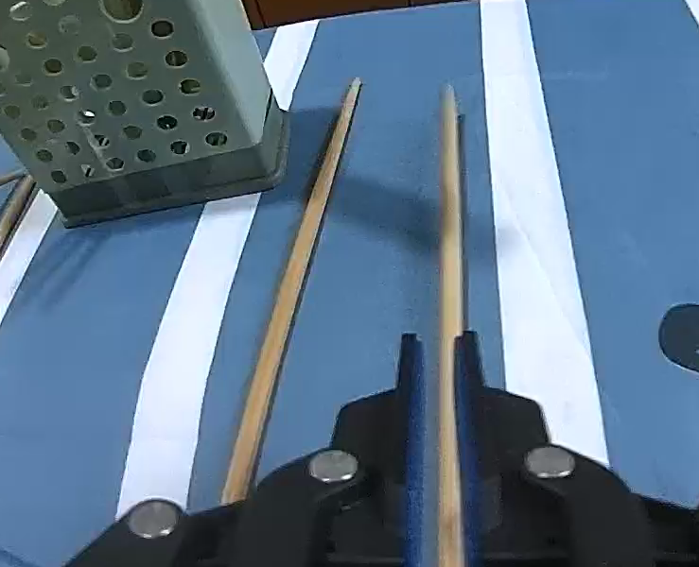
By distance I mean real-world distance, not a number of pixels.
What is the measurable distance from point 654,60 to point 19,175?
0.39m

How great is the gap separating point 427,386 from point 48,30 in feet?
0.64

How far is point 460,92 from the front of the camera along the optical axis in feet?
0.90

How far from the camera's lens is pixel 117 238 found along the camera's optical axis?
270 millimetres

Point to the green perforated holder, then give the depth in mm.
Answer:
[109,67], 209 mm

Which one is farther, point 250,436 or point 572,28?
point 572,28

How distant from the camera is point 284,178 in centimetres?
26.5

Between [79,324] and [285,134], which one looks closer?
[79,324]

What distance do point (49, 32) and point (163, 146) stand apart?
0.07 metres

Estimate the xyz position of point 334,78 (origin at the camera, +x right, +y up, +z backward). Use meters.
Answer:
(-0.010, 0.111, -0.305)

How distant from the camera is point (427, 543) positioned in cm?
15.5

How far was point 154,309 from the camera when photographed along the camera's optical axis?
236 mm

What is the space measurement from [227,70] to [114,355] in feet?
0.41

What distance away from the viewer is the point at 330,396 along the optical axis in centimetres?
19.2

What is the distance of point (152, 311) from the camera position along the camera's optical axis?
235 millimetres

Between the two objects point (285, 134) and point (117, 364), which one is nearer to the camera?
point (117, 364)

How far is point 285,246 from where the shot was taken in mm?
239

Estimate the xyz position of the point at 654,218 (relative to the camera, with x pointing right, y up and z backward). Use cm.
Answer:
(11.6, 2.3, -19.9)
